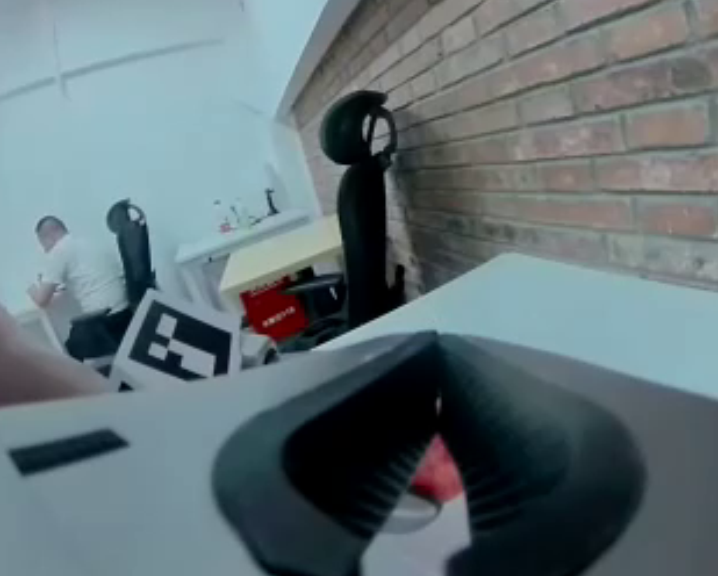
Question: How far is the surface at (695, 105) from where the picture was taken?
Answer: 22.0 cm

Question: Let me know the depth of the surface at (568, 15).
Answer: 29.7 cm

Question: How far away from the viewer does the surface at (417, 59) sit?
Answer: 66.0 cm

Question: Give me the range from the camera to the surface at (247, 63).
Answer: 214.4 cm

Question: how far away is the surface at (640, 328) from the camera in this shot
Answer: 33.7 cm

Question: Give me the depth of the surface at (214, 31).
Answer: 202.3 cm

